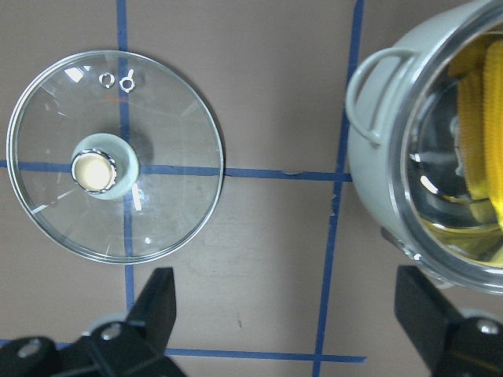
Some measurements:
end effector line-up move for the pot seen at (405, 164) (cm; positive means right and up) ... [+9.7, +3.0]
jaw tips to the pot seen at (405, 164) forward along the approach axis (cm) ... 13.0
